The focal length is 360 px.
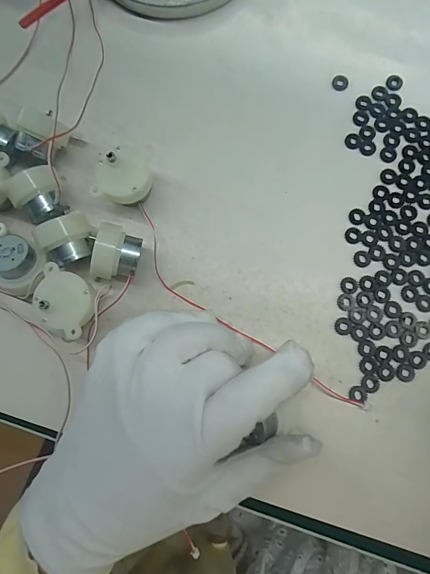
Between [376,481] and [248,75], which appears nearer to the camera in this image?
[376,481]

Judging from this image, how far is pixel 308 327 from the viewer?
218 mm

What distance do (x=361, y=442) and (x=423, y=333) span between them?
7.4 centimetres

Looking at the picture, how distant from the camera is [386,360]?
8.34 inches

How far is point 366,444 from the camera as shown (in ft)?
0.67

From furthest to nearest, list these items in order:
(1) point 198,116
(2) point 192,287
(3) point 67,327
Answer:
(1) point 198,116 > (2) point 192,287 > (3) point 67,327

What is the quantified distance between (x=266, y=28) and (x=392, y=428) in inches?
10.91

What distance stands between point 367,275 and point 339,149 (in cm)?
8.6

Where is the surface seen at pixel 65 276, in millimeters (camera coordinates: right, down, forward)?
(-85, -6, 201)

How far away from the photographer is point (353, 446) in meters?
0.20

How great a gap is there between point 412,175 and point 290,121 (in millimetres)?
87

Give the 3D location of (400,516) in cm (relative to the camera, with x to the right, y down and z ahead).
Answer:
(10.5, 13.0, 20.1)

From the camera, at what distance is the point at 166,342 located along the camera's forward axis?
184mm

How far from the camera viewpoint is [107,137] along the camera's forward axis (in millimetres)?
243

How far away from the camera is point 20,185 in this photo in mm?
200

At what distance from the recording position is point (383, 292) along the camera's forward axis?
21.8cm

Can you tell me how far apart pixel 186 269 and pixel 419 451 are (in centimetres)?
17.4

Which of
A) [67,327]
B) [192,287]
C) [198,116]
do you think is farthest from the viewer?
[198,116]

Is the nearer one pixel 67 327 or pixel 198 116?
pixel 67 327

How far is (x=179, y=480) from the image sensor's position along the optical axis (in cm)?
15.3

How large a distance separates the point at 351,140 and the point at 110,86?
0.17m

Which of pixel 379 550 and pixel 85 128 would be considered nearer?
pixel 379 550

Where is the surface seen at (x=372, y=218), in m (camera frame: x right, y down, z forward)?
(0.101, -0.044, 0.227)
